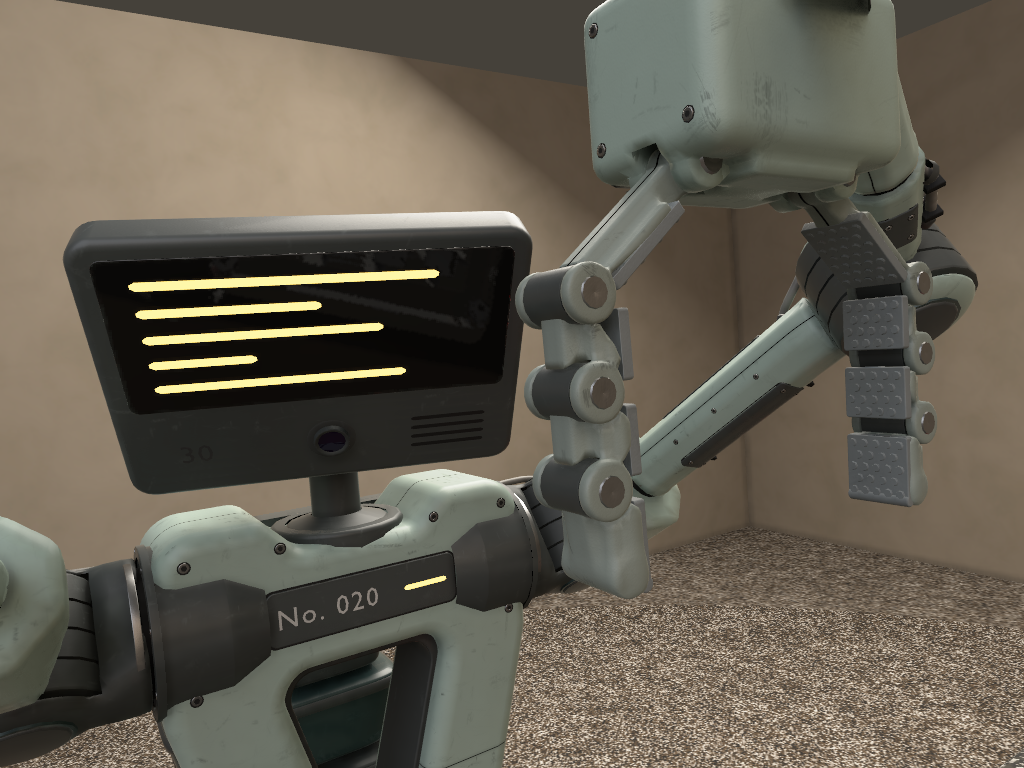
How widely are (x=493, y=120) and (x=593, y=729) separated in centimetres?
252.3

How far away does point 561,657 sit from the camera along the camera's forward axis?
8.647 ft

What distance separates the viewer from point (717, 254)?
13.328 ft

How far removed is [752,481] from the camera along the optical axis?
13.666ft

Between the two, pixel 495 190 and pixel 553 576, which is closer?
pixel 553 576

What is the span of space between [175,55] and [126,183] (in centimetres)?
50.5

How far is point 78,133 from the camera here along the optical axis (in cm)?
242.1

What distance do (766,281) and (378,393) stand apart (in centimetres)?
383.1

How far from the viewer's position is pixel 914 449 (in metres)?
0.244

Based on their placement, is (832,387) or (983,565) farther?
(832,387)

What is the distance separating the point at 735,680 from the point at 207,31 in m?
2.933

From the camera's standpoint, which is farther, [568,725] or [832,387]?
[832,387]

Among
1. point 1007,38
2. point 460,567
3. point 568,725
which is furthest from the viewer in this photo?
point 1007,38

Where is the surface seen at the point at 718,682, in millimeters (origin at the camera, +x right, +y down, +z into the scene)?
(676, 977, 2359)

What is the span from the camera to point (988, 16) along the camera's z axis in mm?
2936

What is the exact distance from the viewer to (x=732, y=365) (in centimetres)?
53.1

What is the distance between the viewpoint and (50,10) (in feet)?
7.802

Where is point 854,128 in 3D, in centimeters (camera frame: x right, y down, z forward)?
(9.6, -7.2, 20.2)

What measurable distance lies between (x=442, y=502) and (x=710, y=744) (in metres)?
1.811

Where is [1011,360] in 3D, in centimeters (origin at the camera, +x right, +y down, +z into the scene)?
(206.5, -9.7, 297.8)

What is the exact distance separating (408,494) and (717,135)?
470mm

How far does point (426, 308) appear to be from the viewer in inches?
17.60

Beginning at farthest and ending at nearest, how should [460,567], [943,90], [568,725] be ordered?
[943,90] → [568,725] → [460,567]
